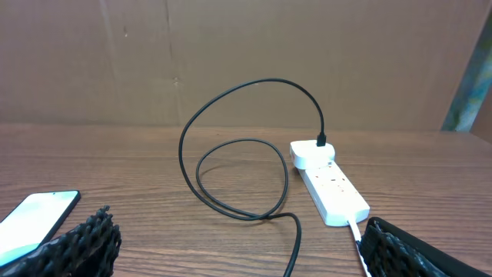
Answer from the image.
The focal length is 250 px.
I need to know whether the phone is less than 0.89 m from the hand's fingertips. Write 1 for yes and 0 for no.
1
